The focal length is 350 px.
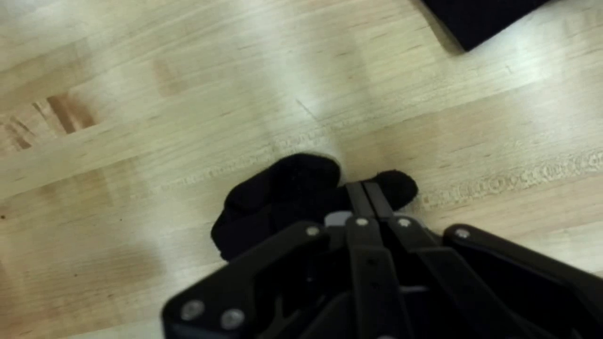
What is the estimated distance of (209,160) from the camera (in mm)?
213

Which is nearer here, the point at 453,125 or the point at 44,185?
the point at 453,125

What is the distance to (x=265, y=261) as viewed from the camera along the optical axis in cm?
10.2

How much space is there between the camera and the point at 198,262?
0.224 m

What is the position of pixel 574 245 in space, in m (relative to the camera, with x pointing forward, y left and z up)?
(0.187, -0.148, -0.041)

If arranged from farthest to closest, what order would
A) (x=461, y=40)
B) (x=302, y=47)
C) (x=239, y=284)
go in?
(x=302, y=47), (x=461, y=40), (x=239, y=284)

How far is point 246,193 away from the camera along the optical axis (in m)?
0.204

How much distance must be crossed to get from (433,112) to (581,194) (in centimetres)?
8.8

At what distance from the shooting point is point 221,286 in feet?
0.300

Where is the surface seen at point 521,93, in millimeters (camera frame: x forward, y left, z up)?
(181, -115, 40)

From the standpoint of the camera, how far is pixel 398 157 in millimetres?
195

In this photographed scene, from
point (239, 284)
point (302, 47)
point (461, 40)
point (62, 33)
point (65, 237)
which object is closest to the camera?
point (239, 284)

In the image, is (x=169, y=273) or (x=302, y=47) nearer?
(x=302, y=47)

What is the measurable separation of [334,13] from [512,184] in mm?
135

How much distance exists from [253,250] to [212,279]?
1.8 centimetres

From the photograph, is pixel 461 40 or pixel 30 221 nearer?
pixel 461 40

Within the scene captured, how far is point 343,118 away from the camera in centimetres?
19.7

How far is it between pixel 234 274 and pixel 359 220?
0.052 m

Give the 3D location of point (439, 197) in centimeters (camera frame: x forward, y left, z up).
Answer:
(19.5, -7.7, -1.5)

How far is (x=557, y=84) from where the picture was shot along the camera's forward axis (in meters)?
0.178

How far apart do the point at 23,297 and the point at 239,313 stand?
254 mm

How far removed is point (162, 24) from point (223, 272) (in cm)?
17.0

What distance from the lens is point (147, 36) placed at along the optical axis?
0.683 feet
